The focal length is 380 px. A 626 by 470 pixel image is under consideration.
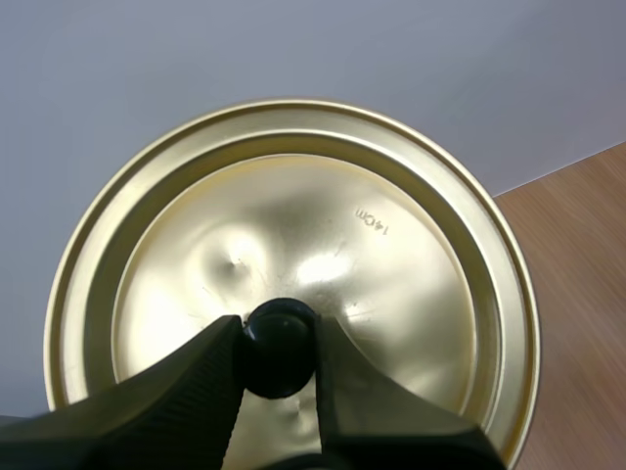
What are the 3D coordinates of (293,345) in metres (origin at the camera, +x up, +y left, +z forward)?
(-0.033, 0.008, 0.114)

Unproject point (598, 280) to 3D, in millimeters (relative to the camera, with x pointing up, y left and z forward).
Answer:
(-52, -313, 424)

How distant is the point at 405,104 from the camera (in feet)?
0.972

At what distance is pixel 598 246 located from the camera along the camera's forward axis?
1.450ft

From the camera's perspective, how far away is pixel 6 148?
0.263 m

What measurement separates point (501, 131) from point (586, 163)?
0.693 ft

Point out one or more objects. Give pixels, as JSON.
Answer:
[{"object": "lid", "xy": [294, 246]}]

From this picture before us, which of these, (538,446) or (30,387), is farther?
(30,387)

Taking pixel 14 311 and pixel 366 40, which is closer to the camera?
pixel 366 40

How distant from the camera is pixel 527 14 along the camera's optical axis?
0.263 m

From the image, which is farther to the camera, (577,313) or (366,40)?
(577,313)

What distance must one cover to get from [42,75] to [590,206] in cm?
56.6

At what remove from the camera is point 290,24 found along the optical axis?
0.235 m

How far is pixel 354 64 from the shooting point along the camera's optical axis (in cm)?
25.5

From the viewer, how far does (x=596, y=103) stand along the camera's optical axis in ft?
1.309

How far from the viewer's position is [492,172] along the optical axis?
44.2cm

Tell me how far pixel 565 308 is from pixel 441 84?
294 millimetres

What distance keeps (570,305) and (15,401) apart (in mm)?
679
